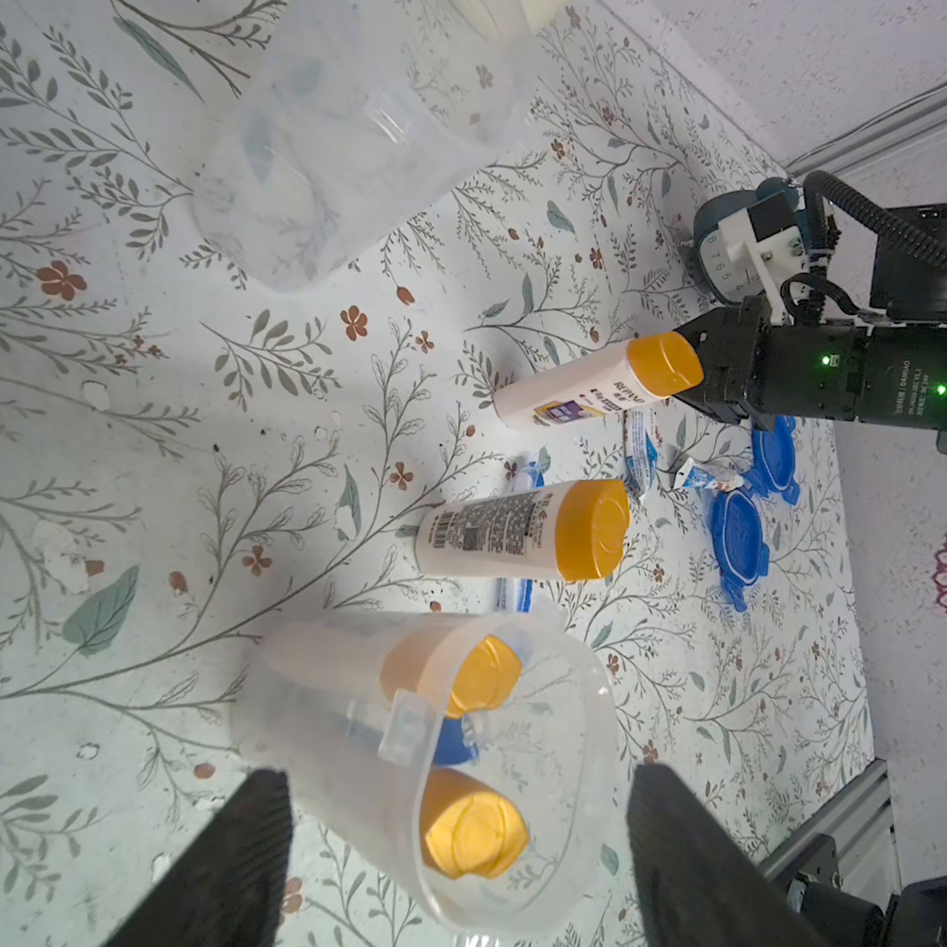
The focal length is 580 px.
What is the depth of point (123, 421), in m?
0.226
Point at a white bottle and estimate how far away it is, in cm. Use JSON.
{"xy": [641, 371], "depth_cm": 28.4}
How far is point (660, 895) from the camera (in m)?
0.078
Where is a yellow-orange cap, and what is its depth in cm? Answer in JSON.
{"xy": [595, 511], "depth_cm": 23.0}
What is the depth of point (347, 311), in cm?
29.5
